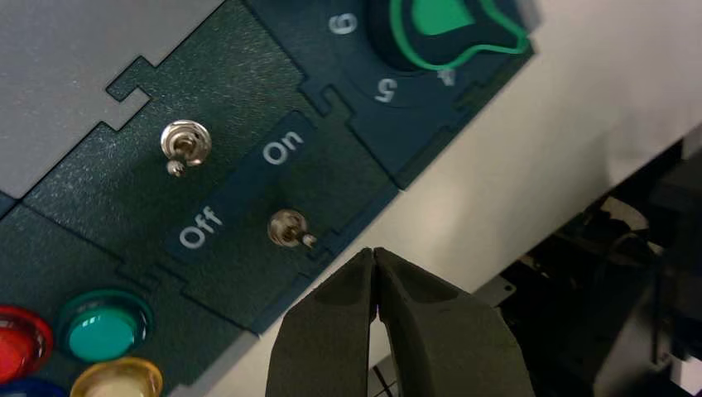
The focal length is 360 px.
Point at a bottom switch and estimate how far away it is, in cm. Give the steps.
Position in the image: (288, 229)
Opposite edges: (267, 228), (307, 228)
Span in the image = 307 - 267 = 40 px
True span: about 1.7 cm
Depth = focal length * true span / span in the image = 360 * 1.7 / 40 = 15.3 cm
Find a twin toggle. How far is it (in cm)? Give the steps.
Position in the image: (184, 145)
Opposite edges: (163, 152), (211, 139)
Span in the image = sqrt((211 - 163)^2 + (152 - 139)^2) = 50 px
True span: about 1.7 cm
Depth = focal length * true span / span in the image = 360 * 1.7 / 50 = 12.2 cm
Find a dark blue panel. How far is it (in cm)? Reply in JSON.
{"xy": [108, 193], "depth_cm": 12.7}
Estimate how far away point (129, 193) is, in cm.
13.0
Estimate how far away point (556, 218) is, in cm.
38.0
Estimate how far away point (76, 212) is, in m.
0.125
